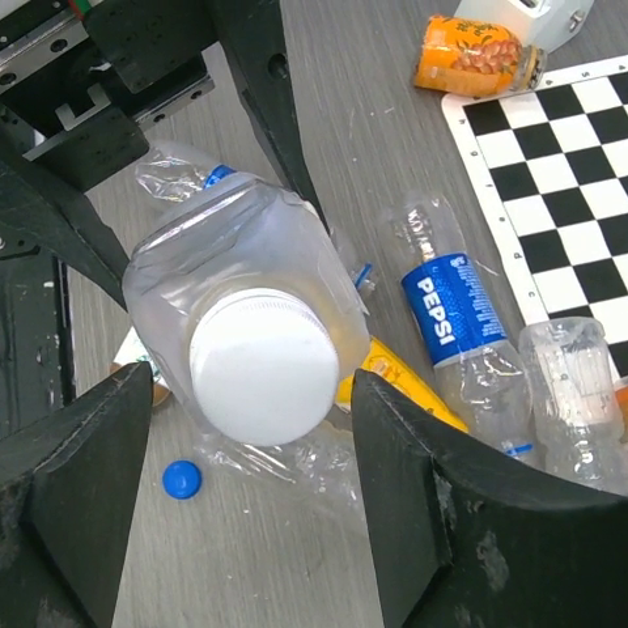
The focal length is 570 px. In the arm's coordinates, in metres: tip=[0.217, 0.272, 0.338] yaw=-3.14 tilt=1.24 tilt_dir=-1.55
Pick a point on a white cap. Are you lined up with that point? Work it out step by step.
White cap: pixel (262, 346)
Where the gripper would land, going straight down: (247, 379)
Offset right in the picture ≈ 0.004 m
Offset up in the picture ≈ 0.008 m
Picture right, in the arm's axes = (cos(yaw), sin(yaw)) = (cos(-3.14), sin(-3.14)) = (-1.000, -0.002)
Picture up, in the arm's axes = (-sin(yaw), cos(yaw)) = (0.002, -1.000)
Move = offset right × picture right + offset up × picture up = 0.004 × (-1.000, -0.002) + 0.008 × (0.002, -1.000) = (-0.004, -0.008) m
New position = tip + move = (0.217, 0.272) + (-0.004, -0.008) = (0.213, 0.264) m
Length of the move = √((-0.004)² + (-0.008)²) = 0.009 m
Lined up (within 0.02 m)? 0.009 < 0.02, so yes
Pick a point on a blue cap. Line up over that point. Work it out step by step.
Blue cap: pixel (181, 474)
Where the gripper would land, going straight down: (247, 379)
Offset right in the picture ≈ -0.071 m
Offset up in the picture ≈ 0.003 m
Picture right, in the arm's axes = (cos(yaw), sin(yaw)) = (cos(-3.14), sin(-3.14)) = (-1.000, -0.002)
Picture up, in the arm's axes = (-sin(yaw), cos(yaw)) = (0.002, -1.000)
Move = offset right × picture right + offset up × picture up = -0.071 × (-1.000, -0.002) + 0.003 × (0.002, -1.000) = (0.071, -0.003) m
New position = tip + move = (0.217, 0.272) + (0.071, -0.003) = (0.288, 0.269) m
Length of the move = √(0.071² + (-0.003)²) = 0.071 m
Already lined up (within 0.02 m)? 0.071 ≥ 0.02, so no
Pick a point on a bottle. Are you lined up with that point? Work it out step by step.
Bottle: pixel (478, 366)
Where the gripper would land, going straight down: (247, 379)
Offset right in the picture ≈ 0.155 m
Offset up in the picture ≈ 0.077 m
Picture right, in the arm's axes = (cos(yaw), sin(yaw)) = (cos(-3.14), sin(-3.14)) = (-1.000, -0.002)
Picture up, in the arm's axes = (-sin(yaw), cos(yaw)) = (0.002, -1.000)
Move = offset right × picture right + offset up × picture up = 0.155 × (-1.000, -0.002) + 0.077 × (0.002, -1.000) = (-0.155, -0.077) m
New position = tip + move = (0.217, 0.272) + (-0.155, -0.077) = (0.062, 0.195) m
Length of the move = √((-0.155)² + (-0.077)²) = 0.173 m
Lined up (within 0.02 m)? 0.173 ≥ 0.02, so no
